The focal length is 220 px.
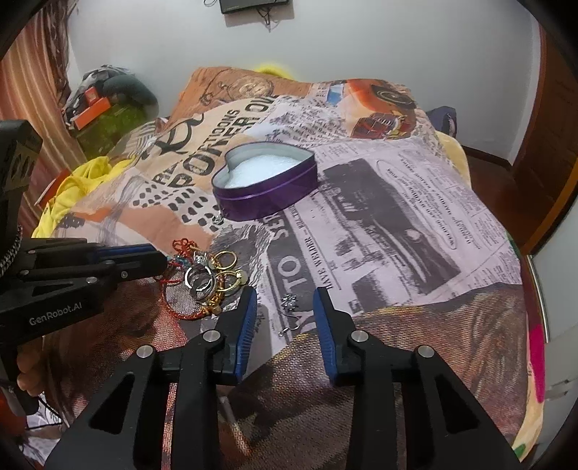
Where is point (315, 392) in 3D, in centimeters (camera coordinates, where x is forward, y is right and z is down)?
(9.5, 1.7, 7.9)

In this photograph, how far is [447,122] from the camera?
0.910 meters

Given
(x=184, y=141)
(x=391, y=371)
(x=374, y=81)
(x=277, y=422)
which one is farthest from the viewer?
(x=374, y=81)

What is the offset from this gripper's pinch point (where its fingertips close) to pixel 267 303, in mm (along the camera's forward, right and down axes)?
(10, -10, 4)

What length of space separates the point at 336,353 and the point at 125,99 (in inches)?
72.66

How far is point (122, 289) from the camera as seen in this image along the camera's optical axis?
134 mm

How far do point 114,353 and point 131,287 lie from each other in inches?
2.08

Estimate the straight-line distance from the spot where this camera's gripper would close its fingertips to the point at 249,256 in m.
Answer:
0.050

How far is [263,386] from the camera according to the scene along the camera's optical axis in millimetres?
98

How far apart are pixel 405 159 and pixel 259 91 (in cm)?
47.4

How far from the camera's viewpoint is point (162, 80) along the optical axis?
1149mm

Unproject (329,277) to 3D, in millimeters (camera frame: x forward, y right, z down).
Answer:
(144, 31, 25)

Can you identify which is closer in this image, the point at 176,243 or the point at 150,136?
the point at 176,243

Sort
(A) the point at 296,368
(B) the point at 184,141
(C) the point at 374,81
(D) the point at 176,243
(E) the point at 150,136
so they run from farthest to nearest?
(E) the point at 150,136
(C) the point at 374,81
(B) the point at 184,141
(D) the point at 176,243
(A) the point at 296,368

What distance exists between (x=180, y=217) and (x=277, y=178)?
3.96 inches

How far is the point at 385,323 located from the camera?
0.373 ft

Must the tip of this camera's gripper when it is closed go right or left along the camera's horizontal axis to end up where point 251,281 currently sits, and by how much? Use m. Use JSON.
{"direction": "left", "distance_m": 0.022}

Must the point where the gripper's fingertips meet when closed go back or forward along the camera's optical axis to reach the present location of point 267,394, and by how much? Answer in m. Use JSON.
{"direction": "back", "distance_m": 0.034}

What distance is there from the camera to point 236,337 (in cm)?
7.8

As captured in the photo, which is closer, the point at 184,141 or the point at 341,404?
the point at 341,404

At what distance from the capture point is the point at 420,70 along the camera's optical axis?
2.898 feet

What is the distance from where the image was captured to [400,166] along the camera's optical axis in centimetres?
22.6

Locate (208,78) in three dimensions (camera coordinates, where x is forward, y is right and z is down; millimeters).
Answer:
(544, -232, -508)

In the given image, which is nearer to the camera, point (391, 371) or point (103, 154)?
point (391, 371)

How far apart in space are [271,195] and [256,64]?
1.384m

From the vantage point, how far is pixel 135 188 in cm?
21.4

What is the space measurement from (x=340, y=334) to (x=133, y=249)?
0.145 meters
